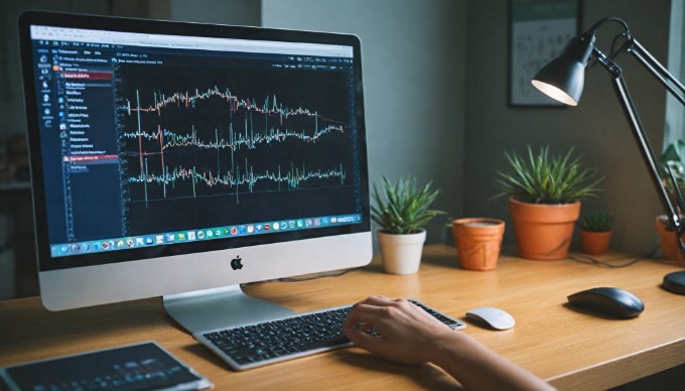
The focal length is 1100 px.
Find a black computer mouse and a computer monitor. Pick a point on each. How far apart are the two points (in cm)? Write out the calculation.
Black computer mouse: pixel (608, 301), depth ≈ 177.2 cm
Computer monitor: pixel (191, 159), depth ≈ 169.5 cm
Offset across the image ≈ 69.6 cm
Depth offset = 177.2 − 169.5 = 7.7 cm
Straight-line distance = √(offset across the image² + depth offset²) = √(69.6² + 7.7²) = 70.0 cm
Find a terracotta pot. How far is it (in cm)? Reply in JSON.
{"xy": [543, 229], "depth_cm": 214.2}
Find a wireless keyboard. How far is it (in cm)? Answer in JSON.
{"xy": [290, 336], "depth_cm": 162.6}
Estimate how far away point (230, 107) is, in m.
1.730
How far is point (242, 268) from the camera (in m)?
1.736
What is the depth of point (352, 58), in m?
1.849
